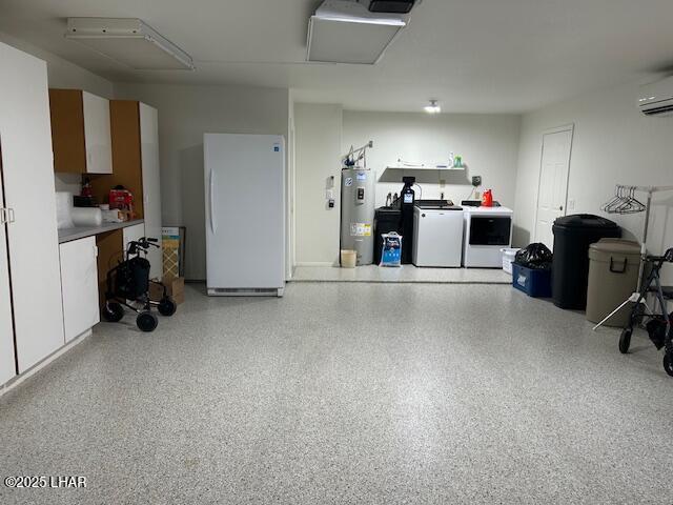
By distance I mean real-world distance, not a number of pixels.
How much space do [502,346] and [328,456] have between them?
7.12 ft

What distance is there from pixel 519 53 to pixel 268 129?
9.93 ft

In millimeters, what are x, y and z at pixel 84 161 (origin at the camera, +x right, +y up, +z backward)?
(-2355, 851, -4285)

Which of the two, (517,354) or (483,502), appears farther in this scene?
(517,354)

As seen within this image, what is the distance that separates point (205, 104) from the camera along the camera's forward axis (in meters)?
5.64

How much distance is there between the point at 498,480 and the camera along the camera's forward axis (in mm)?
2119

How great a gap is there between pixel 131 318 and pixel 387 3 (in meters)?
3.62

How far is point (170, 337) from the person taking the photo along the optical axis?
398 centimetres

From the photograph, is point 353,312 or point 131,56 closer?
point 131,56

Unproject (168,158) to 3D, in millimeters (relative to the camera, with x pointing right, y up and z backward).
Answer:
(-2086, 1170, -5699)

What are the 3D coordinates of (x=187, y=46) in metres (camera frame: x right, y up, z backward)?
(-1.28, 1.77, -3.94)

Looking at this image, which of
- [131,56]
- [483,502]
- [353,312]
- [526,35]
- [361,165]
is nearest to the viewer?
[483,502]

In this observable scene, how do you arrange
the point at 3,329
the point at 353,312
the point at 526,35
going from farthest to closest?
the point at 353,312 → the point at 526,35 → the point at 3,329

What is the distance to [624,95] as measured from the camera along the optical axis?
5000 mm

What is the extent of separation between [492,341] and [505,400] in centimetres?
116

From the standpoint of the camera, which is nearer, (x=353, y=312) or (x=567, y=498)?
(x=567, y=498)

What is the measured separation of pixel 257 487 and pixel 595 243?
13.4 ft

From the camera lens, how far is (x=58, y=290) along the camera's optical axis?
11.0 ft

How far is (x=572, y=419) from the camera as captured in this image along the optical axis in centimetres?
269

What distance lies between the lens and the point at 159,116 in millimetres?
5633

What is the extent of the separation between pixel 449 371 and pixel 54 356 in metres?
2.94

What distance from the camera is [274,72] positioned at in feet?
15.7

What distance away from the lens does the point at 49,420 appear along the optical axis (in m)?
2.58
